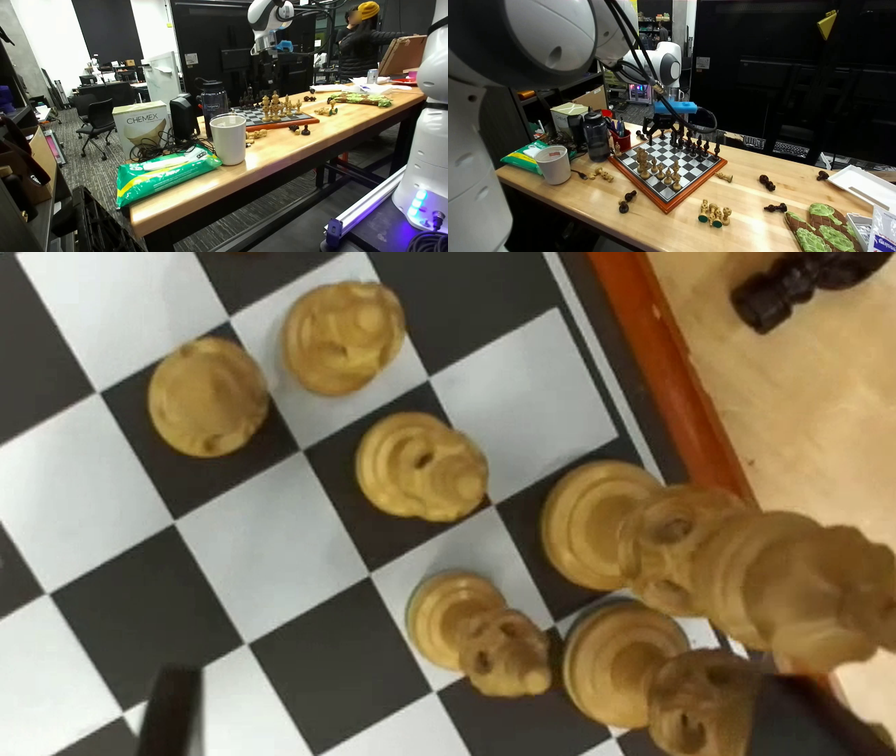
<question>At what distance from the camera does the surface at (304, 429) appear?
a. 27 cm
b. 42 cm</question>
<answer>a.</answer>
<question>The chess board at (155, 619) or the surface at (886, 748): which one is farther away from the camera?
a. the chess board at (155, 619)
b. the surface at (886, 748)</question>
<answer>a.</answer>
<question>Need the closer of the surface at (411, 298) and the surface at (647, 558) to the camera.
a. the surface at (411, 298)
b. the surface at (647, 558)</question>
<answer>b.</answer>
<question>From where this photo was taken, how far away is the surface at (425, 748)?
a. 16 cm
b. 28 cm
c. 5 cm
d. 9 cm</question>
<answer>b.</answer>
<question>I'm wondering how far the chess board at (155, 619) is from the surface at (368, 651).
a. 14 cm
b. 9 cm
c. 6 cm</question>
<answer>c.</answer>
